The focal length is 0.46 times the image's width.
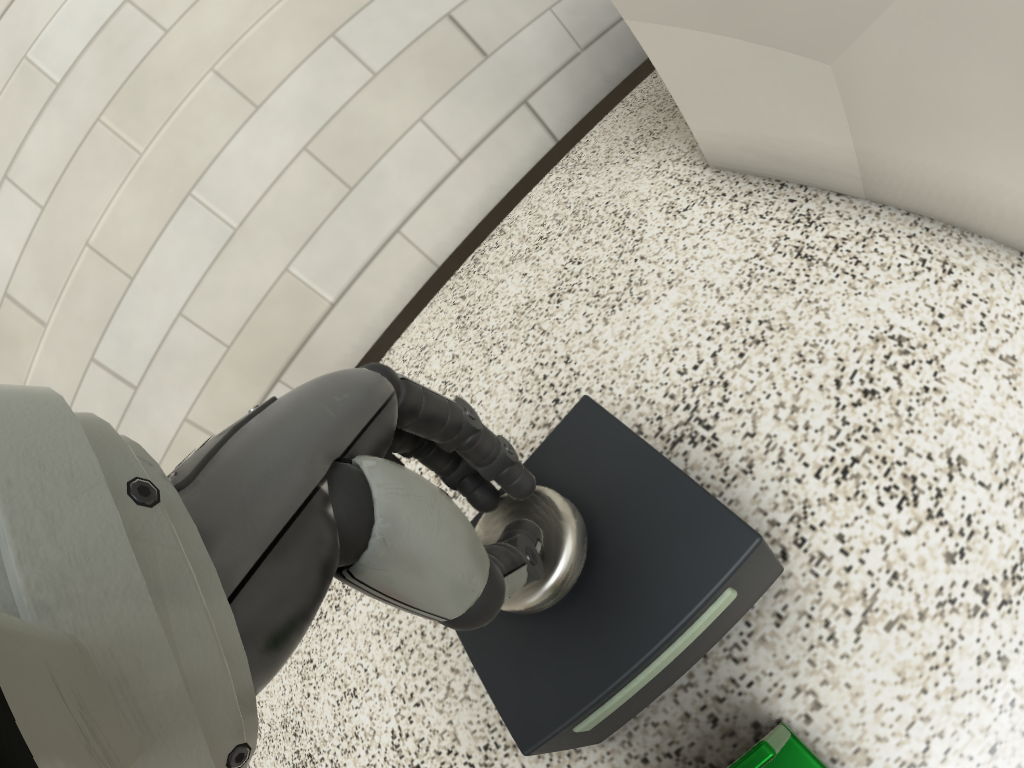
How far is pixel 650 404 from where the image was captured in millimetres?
268

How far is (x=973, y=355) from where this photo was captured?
0.149 meters

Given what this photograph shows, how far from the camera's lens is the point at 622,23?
487 mm

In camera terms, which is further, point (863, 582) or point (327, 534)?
point (863, 582)

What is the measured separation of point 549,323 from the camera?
1.210 feet

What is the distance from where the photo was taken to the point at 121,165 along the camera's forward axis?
323 mm

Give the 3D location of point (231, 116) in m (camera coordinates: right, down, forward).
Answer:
(-0.281, -0.268, 0.361)

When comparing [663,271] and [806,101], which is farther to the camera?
[663,271]

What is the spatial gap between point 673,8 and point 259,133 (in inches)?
15.50

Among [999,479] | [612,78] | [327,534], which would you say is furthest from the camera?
[612,78]

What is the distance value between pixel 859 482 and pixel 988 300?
12.6 centimetres

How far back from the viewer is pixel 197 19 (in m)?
0.293

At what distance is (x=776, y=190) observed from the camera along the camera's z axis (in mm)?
284

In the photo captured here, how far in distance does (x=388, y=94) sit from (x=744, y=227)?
0.379m

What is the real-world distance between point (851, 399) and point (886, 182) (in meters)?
0.142

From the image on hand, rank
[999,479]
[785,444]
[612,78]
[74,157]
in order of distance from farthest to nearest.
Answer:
[612,78]
[74,157]
[785,444]
[999,479]

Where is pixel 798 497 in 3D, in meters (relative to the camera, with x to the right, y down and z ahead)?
(0.132, 0.052, 0.185)

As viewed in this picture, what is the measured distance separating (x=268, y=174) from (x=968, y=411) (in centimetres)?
57.5

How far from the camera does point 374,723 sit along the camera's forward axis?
259 mm

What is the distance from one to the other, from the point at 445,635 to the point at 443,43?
555 millimetres

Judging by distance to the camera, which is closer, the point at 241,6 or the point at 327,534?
the point at 327,534

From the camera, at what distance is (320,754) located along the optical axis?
26.9cm

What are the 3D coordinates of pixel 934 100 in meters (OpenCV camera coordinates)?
(0.203, -0.137, 0.131)
